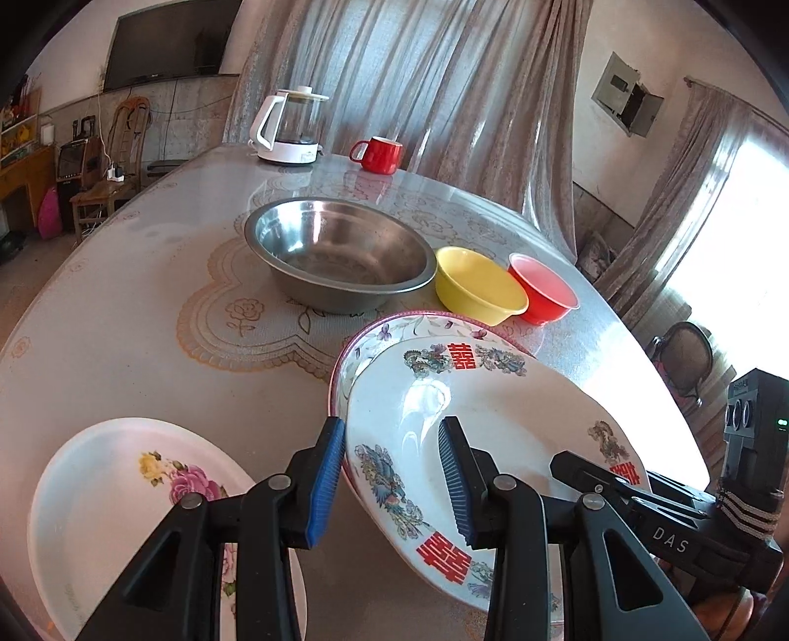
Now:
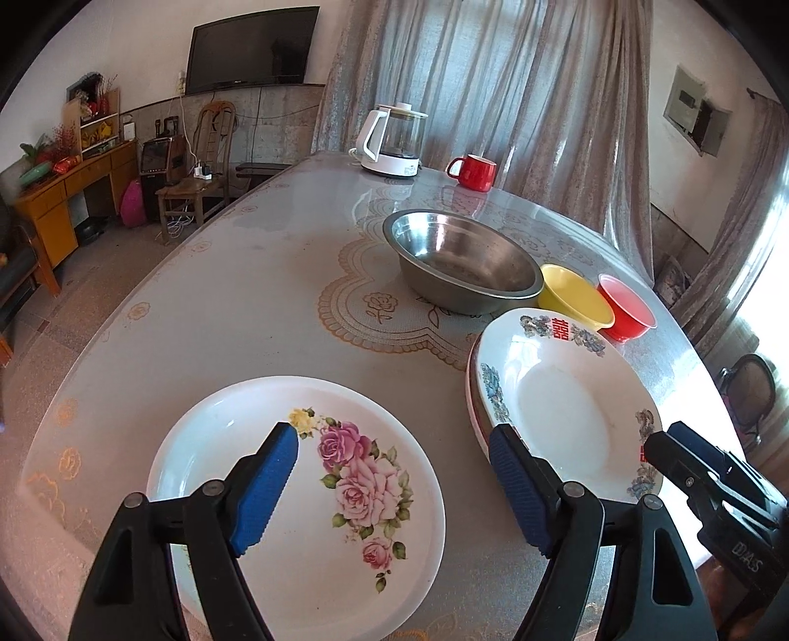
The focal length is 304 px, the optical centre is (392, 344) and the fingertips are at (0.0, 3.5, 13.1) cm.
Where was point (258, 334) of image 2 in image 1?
[117, 363]
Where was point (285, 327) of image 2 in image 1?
[142, 352]
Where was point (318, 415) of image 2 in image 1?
[164, 459]
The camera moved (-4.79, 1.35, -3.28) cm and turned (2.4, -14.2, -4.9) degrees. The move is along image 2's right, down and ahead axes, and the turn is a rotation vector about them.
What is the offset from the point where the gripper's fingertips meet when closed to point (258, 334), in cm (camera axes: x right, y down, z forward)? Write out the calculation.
Match in image 1: (117, 363)
Lens distortion: too large to triangulate
Depth by eye ≈ 22.4 cm
Right of the camera ≈ -10.6 cm
Down from the camera ≈ -0.8 cm
Offset = (right, down, depth) - fingertips = (-10.6, -0.8, 22.4) - (0.0, 3.5, 13.1) = (-10.6, -4.3, 9.3) cm
Would closing now pinch that exact spot? no
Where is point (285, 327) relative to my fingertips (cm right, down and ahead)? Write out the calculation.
Match in image 1: (142, 352)
Lens distortion: too large to triangulate
Depth by eye ≈ 23.5 cm
Right of the camera ≈ -8.6 cm
Down from the camera ≈ -1.4 cm
Offset = (right, down, depth) - fingertips = (-8.6, -1.4, 23.5) - (0.0, 3.5, 13.1) = (-8.6, -4.9, 10.4) cm
Would closing now pinch that exact spot? no
